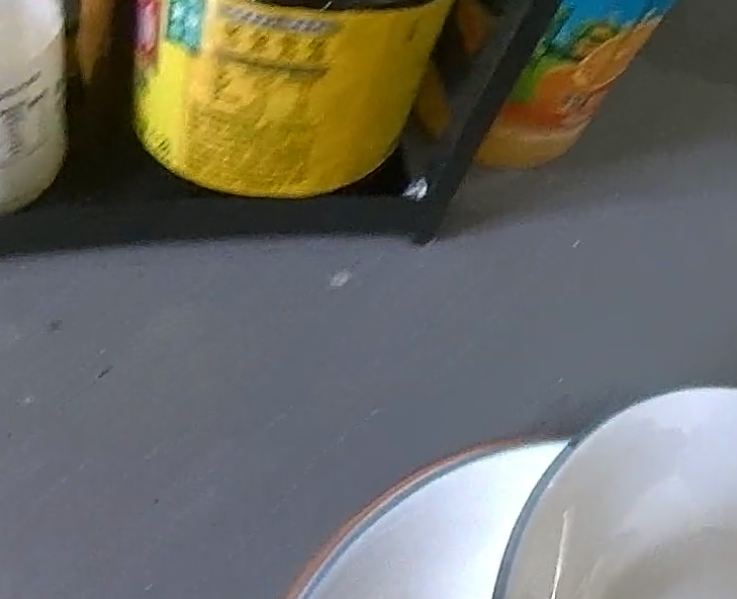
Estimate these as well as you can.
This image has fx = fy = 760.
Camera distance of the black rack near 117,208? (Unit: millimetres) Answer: ~238 millimetres
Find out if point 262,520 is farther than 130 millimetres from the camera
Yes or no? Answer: Yes
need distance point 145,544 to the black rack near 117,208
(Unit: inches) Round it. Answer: ~4 inches
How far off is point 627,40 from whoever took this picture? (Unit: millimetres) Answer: ~260 millimetres
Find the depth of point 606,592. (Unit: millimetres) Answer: ~168 millimetres
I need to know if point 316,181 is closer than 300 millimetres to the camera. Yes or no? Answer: Yes
